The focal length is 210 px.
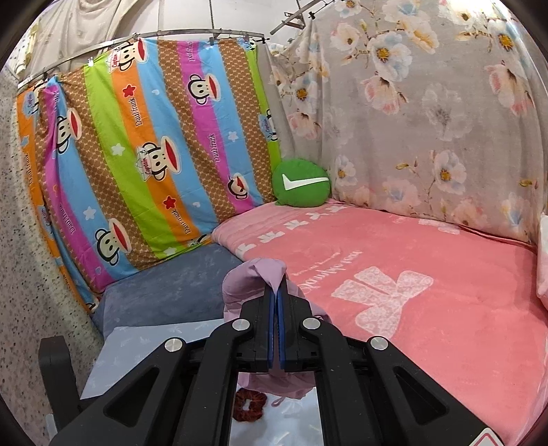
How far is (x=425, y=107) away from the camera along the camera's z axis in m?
0.577

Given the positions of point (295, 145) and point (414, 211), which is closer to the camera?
point (414, 211)

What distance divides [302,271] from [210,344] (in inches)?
24.64

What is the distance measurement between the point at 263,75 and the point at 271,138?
411 mm

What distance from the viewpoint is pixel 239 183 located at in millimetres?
1165

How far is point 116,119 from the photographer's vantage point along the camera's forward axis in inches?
27.00

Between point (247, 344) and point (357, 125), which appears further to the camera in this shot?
point (357, 125)

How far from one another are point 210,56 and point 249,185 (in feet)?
2.654

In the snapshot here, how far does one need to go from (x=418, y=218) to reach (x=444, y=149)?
0.353 meters

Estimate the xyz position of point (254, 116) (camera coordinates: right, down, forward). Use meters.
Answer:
(-0.112, -0.612, 1.122)

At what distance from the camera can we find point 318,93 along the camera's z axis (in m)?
0.960

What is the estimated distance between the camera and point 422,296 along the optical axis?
44.0 cm

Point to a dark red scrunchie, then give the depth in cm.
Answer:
(250,403), 30.9 cm

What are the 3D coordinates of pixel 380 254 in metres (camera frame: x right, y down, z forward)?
(0.360, 0.105, 0.661)

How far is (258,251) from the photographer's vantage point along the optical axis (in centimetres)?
85.2

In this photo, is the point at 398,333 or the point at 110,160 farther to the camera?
the point at 110,160

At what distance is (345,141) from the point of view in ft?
3.241

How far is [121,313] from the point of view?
0.635 metres
